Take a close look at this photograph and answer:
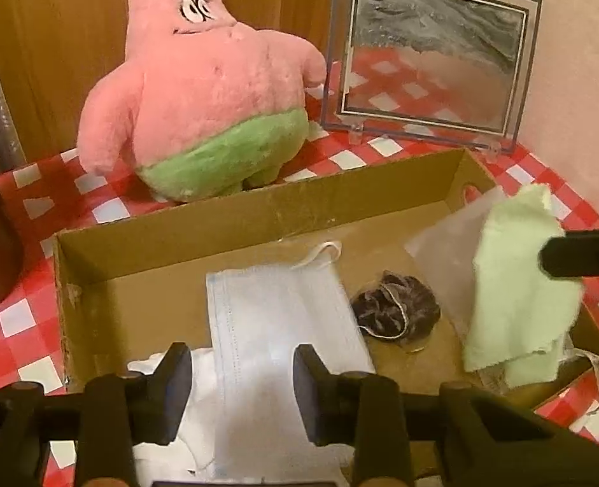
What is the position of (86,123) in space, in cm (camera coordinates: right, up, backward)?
(-15.4, 8.8, -31.3)

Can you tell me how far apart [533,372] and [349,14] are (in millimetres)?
348

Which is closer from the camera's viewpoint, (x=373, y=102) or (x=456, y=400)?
(x=456, y=400)

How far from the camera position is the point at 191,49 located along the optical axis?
32.1 cm

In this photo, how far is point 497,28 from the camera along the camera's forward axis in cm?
41.6

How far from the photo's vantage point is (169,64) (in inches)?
12.57

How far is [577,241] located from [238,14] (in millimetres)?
400

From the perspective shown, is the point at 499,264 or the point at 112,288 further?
the point at 112,288

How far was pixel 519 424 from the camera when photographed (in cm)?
8.0

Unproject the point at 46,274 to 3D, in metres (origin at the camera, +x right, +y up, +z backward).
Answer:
(-0.203, -0.025, -0.343)

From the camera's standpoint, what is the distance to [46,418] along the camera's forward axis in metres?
0.081

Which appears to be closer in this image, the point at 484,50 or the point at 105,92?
the point at 105,92

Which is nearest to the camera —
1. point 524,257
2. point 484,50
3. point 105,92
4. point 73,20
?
point 524,257

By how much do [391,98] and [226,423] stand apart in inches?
13.92

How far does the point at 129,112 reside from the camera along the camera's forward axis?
1.058ft

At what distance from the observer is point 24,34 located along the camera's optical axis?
0.329 metres

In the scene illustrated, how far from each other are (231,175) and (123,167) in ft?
0.407

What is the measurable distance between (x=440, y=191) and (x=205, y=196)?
0.687 feet

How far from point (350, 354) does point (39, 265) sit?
25.5 cm

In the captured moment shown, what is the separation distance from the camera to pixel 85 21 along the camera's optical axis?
0.357 metres

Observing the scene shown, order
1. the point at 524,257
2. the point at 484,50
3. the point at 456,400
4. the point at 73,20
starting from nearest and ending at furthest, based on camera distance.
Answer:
the point at 456,400
the point at 524,257
the point at 73,20
the point at 484,50

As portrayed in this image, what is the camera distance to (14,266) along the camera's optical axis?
0.328 meters

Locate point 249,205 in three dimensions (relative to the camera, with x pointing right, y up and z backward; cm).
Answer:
(-3.6, 2.7, -34.1)
